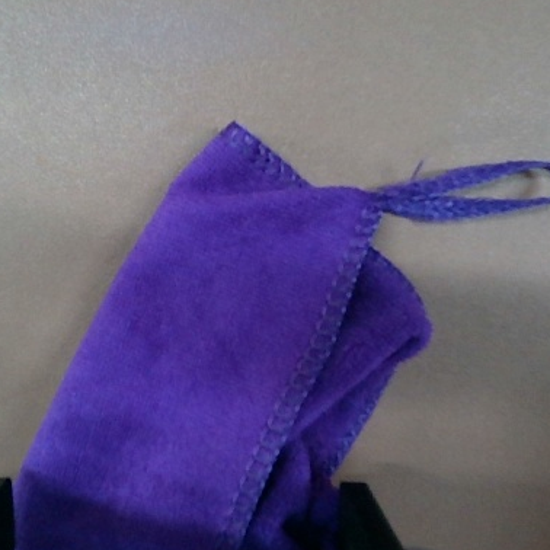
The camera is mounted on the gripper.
Relative to the end effector, the cloth at (230, 418) falls on the right.
